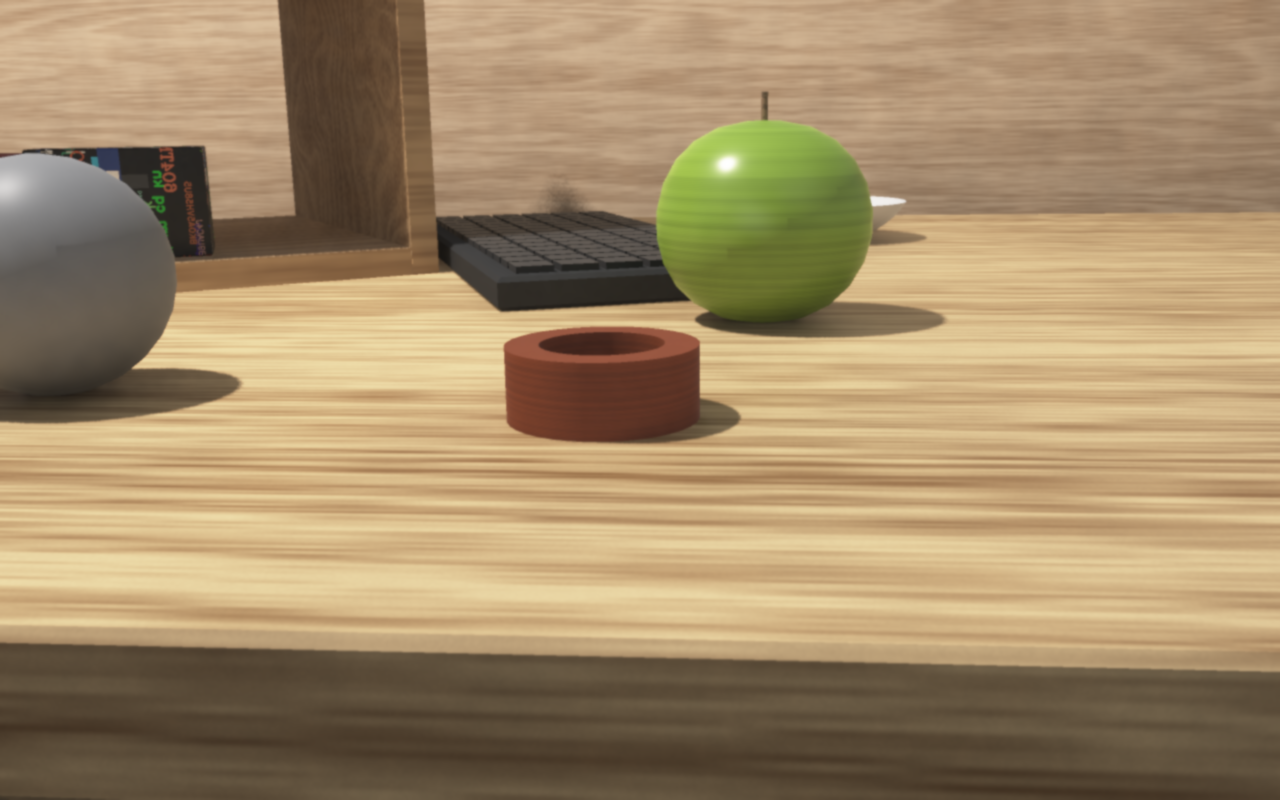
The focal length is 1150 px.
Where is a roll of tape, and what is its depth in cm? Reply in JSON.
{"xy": [602, 383], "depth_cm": 26.6}
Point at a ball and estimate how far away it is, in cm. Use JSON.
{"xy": [77, 276], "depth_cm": 29.5}
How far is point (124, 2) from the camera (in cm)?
104.7
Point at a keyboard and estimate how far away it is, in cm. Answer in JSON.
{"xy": [557, 259], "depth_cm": 48.9}
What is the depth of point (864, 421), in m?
0.285
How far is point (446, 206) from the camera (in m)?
1.068
